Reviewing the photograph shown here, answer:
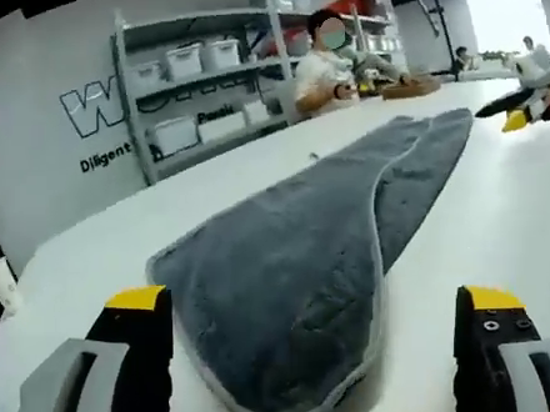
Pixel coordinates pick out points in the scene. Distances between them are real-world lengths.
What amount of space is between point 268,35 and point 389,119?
281.5 cm

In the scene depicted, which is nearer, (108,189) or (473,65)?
(108,189)

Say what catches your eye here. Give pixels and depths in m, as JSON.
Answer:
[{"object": "white table", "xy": [531, 225], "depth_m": 0.149}]

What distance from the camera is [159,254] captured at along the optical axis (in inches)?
12.21

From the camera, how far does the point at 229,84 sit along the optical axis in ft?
8.895

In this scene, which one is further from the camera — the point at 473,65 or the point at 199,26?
the point at 473,65

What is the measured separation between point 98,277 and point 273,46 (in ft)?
10.731

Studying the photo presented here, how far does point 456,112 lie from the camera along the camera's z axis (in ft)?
1.665

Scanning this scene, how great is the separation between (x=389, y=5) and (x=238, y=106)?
4.324 m

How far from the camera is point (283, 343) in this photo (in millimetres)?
148

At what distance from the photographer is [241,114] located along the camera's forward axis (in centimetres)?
249.2

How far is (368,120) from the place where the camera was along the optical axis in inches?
31.73

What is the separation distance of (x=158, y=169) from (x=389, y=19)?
4.922 metres

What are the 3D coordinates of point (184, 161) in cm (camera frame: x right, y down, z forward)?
(-89.1, -40.9, 245.9)

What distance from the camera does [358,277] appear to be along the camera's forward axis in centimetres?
18.3

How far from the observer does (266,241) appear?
0.275 metres

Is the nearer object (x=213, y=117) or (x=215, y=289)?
(x=215, y=289)

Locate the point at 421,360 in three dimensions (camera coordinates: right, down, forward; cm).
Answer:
(7.6, 8.9, 11.3)
